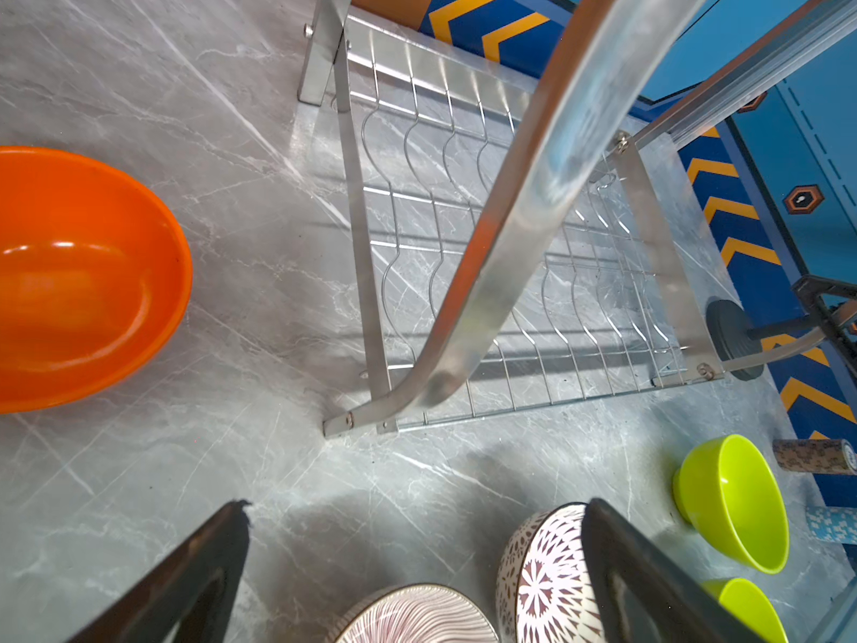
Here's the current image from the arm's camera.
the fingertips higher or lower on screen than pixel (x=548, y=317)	lower
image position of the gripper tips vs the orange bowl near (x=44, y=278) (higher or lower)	lower
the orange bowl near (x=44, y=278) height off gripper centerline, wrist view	2.4 cm up
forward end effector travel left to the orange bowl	10.2 cm
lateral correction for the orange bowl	left
